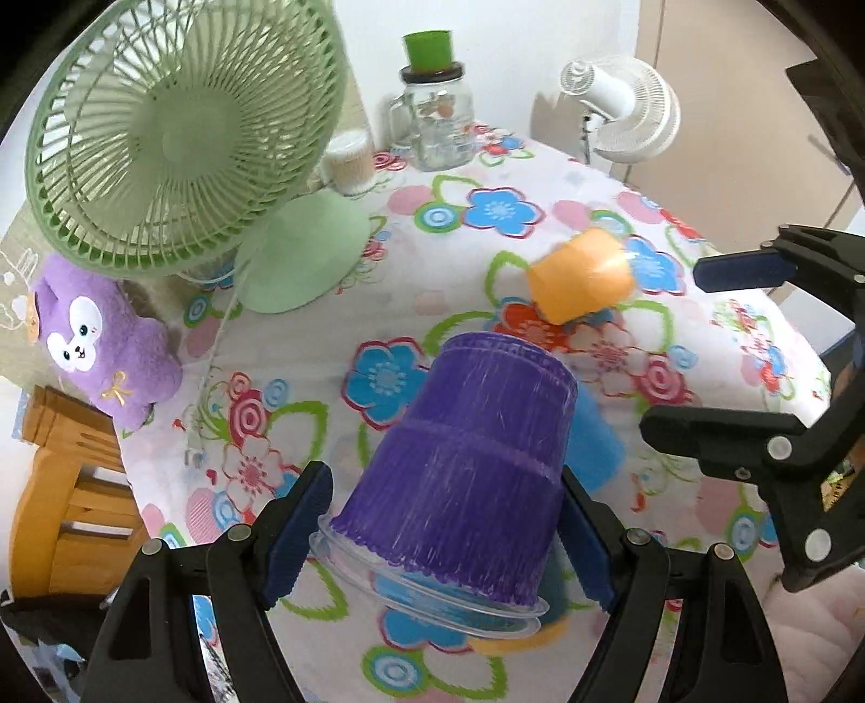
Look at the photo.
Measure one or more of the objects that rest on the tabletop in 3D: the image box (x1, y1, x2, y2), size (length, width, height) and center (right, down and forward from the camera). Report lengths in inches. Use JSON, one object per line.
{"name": "orange cup", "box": [527, 228, 635, 324], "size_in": [3.0, 2.1, 2.6], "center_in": [4.6, -2.0, 9.6]}

